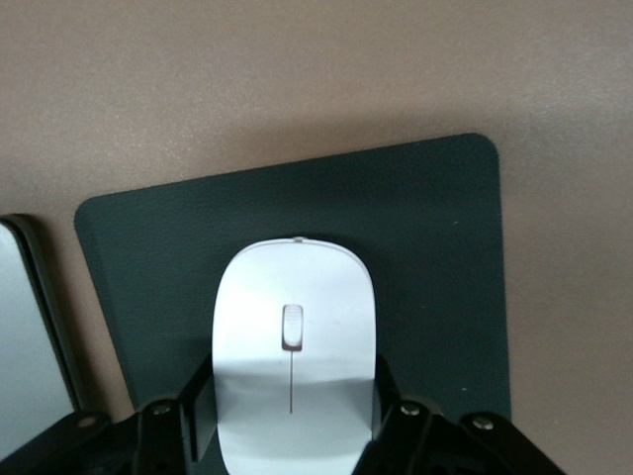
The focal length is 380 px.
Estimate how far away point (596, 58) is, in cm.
13.7
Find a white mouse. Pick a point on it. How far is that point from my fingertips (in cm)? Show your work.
Where the fingertips would meet: pixel (295, 386), depth ≈ 16.4 cm
White mouse: pixel (293, 350), depth ≈ 12.9 cm
Ahead = object depth - fingertip depth = 12.9 - 16.4 = -3.5 cm
Right of the fingertips ≈ 0.1 cm
Down from the fingertips ≈ -2.6 cm
Total distance = √(ahead² + right² + down²) = √((-3.5)² + 0.1² + (-2.6)²) = 4.4 cm
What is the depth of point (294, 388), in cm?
13.1
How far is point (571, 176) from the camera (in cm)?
14.7
